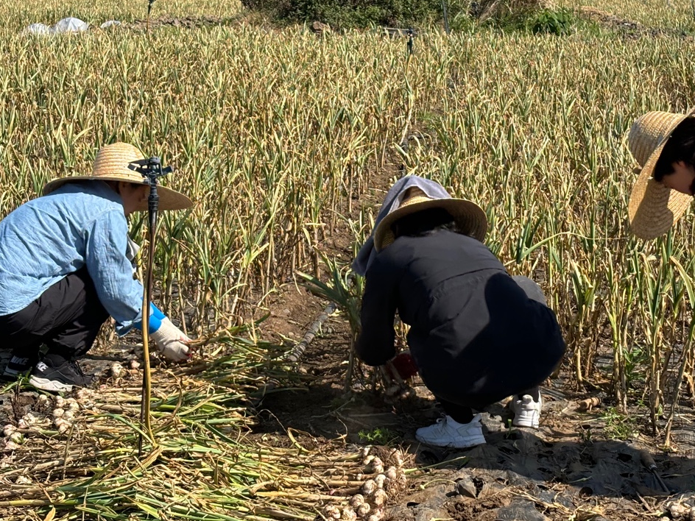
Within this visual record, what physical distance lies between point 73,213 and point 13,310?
319mm

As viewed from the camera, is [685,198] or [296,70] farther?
[296,70]

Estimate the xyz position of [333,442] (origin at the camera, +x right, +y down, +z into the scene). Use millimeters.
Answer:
(-36, 495, 2918)

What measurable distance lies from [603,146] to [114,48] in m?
4.95

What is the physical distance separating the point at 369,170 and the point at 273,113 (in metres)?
0.73

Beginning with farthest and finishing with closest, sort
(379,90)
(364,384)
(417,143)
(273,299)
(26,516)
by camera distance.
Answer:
1. (379,90)
2. (417,143)
3. (273,299)
4. (364,384)
5. (26,516)

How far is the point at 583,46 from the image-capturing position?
9689mm

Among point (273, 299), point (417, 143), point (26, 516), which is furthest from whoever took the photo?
point (417, 143)

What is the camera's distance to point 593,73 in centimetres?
775

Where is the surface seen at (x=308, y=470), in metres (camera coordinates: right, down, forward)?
(-0.10, 0.54, 2.75)

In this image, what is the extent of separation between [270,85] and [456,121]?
1544mm

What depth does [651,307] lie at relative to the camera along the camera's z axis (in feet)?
9.79

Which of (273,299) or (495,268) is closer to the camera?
(495,268)

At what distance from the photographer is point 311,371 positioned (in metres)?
3.38

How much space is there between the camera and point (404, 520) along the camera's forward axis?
2530mm

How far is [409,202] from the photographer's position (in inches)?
109

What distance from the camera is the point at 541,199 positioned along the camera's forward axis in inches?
166

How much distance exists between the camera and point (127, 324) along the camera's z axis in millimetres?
3172

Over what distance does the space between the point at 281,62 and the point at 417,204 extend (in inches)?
215

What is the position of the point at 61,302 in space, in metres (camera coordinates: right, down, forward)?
(-0.83, 0.12, 3.17)

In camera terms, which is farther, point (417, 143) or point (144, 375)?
point (417, 143)

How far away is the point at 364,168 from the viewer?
5480 millimetres

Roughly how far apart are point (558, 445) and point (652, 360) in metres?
0.36
